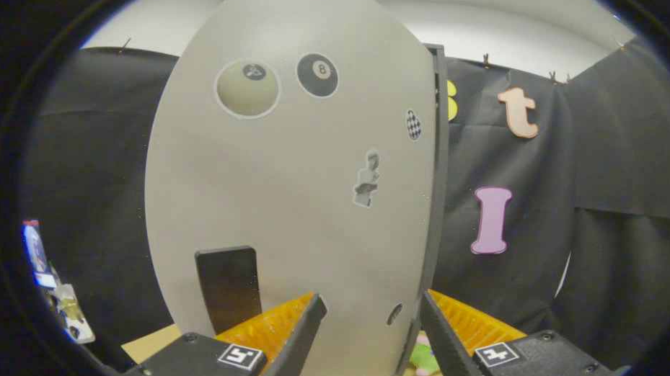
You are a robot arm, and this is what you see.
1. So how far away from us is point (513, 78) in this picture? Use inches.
Looks like 28.5 inches.
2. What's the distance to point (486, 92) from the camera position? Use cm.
That's 77.7 centimeters.
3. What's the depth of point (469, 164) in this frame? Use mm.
It's about 808 millimeters away.
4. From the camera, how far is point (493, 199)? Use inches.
The camera is 30.0 inches from point (493, 199).
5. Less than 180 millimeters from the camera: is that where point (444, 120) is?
No
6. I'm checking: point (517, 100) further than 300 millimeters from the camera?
Yes
